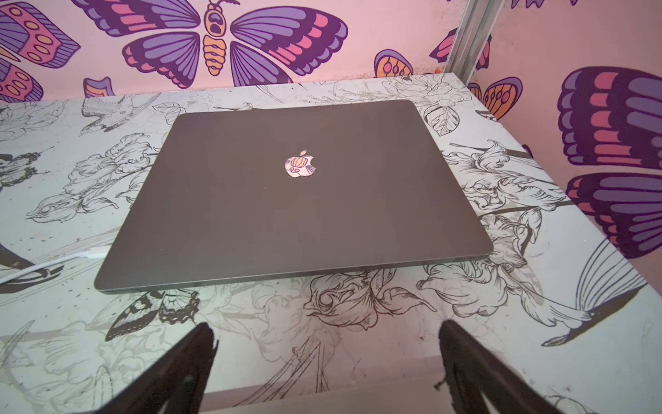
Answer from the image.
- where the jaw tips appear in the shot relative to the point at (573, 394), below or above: Above.
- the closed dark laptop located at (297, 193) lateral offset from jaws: Left: 2.8 centimeters.
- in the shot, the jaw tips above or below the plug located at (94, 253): Below.
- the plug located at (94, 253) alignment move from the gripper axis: Left: 19.7 centimeters and down: 3.5 centimeters.
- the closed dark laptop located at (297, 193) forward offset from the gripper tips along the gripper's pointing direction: 13.6 centimeters.
